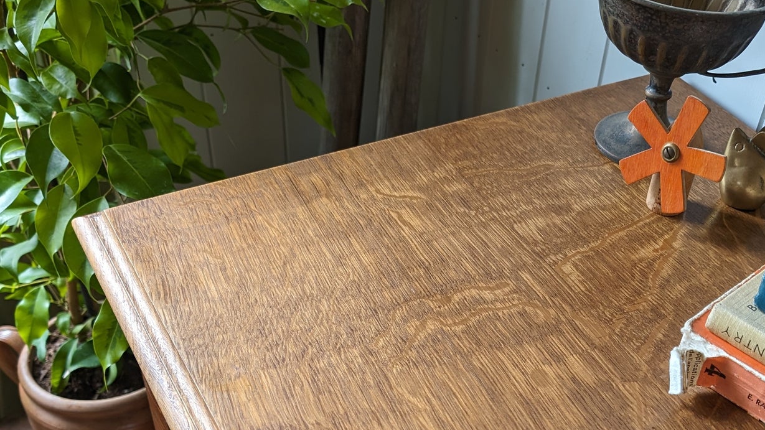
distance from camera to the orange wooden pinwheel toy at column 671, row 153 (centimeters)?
107.8 centimetres
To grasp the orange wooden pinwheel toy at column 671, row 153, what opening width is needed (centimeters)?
8.1 centimetres
